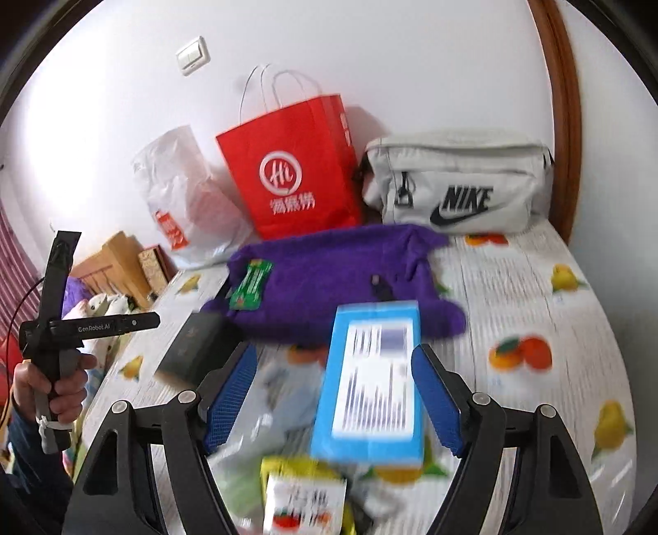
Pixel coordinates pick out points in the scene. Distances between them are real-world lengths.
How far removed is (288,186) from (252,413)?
385 millimetres

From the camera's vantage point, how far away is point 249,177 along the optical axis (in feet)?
1.476

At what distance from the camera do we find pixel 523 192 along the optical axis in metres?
0.323

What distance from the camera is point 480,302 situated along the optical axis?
0.975 feet

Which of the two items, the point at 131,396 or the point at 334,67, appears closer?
the point at 131,396

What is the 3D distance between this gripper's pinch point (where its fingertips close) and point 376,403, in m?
0.090

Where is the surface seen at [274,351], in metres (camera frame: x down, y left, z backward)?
(0.096, 0.080, -0.326)

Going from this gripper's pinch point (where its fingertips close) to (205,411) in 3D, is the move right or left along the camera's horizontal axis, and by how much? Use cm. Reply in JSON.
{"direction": "left", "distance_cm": 4.2}

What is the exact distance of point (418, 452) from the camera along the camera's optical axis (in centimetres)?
14.8

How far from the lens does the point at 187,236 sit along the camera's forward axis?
0.471 m

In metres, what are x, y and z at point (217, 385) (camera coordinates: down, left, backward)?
(0.038, 0.041, -0.078)

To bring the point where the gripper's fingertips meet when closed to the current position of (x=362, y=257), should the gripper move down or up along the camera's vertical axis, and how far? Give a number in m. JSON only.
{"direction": "up", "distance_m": 0.074}

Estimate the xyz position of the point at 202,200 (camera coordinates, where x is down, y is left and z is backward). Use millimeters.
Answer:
(-165, 274, -457)

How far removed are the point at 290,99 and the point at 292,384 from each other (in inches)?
20.91

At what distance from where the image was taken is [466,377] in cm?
23.0

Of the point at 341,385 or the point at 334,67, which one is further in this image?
the point at 334,67

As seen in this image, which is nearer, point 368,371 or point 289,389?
point 368,371

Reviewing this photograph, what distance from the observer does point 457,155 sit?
1.126 ft

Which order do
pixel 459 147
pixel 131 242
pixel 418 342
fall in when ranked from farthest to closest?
pixel 131 242 > pixel 459 147 > pixel 418 342

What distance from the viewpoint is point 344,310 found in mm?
270

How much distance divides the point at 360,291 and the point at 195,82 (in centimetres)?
62.9

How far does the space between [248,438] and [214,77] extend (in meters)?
0.683

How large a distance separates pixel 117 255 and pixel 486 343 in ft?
3.830

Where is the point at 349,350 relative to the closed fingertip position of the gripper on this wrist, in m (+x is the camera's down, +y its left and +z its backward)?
(0.029, -0.013, -0.102)

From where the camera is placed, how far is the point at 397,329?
234 mm

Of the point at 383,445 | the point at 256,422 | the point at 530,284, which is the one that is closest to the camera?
the point at 383,445

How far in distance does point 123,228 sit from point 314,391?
42.09 inches
